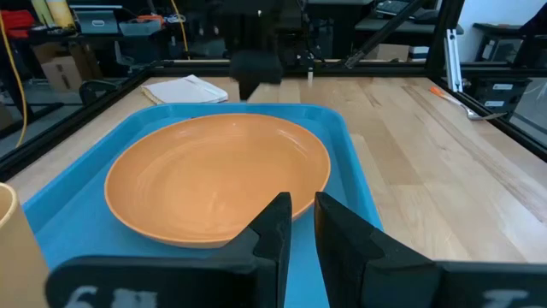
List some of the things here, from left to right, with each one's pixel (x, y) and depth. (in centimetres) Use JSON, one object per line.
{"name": "cardboard box", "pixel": [6, 119], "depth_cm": 213.6}
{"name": "beige cup", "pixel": [24, 269], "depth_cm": 15.8}
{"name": "cardboard box", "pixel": [44, 52], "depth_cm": 261.5}
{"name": "cardboard box", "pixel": [62, 74], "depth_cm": 263.4}
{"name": "blue plastic tray", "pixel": [70, 217], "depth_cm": 29.5}
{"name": "cardboard box", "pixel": [86, 62], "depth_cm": 270.6}
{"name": "white cloth", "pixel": [191, 88], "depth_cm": 62.3}
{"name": "orange oval plate", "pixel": [197, 182], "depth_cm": 34.3}
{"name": "cardboard box", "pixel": [386, 52], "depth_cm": 100.5}
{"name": "fork with orange handle", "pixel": [472, 115], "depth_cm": 50.3}
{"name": "black storage box", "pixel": [499, 95], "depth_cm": 71.8}

